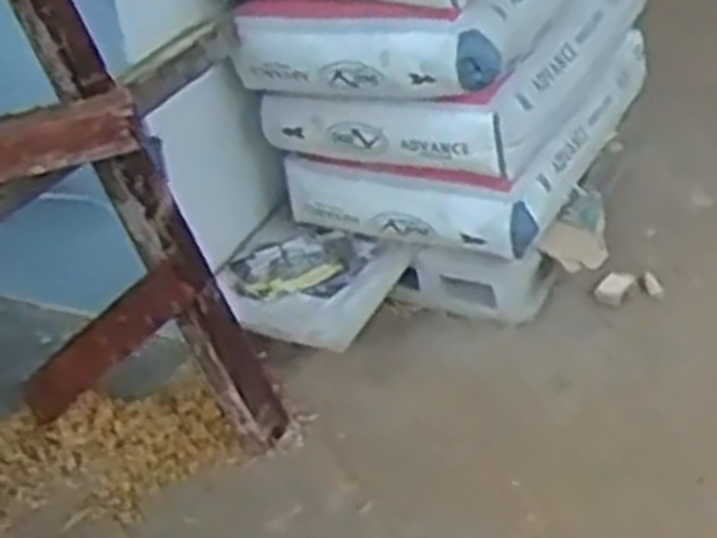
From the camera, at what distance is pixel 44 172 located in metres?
1.15

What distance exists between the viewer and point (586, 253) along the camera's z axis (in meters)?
1.63

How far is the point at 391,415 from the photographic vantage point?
1.49 meters

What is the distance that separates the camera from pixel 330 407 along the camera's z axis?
1.51 m

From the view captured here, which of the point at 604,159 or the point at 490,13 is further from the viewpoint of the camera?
the point at 604,159

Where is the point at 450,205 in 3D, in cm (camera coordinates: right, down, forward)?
(12.1, -8.3, 153.0)

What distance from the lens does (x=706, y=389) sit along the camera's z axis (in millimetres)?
1471

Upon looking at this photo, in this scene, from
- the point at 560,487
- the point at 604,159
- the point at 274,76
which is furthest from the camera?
the point at 604,159

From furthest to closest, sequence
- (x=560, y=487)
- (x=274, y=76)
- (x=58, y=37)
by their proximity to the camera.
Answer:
1. (x=274, y=76)
2. (x=560, y=487)
3. (x=58, y=37)

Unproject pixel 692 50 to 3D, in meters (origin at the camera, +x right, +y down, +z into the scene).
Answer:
(0.621, -0.406, 2.150)

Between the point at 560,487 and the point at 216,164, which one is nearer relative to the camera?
the point at 560,487

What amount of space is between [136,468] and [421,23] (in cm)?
64.3

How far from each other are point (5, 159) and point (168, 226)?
246 millimetres

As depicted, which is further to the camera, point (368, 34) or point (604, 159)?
point (604, 159)

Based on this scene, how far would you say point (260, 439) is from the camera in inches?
57.44

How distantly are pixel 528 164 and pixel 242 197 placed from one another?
1.333 ft

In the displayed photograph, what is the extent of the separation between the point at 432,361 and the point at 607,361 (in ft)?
0.76

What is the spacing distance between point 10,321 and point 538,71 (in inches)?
33.70

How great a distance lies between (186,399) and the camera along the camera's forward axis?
60.31 inches

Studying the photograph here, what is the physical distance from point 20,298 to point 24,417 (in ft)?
0.90

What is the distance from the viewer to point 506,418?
1449 mm

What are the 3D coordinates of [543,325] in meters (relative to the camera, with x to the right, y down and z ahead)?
(0.252, 0.077, 1.579)

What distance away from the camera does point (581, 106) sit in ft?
5.37
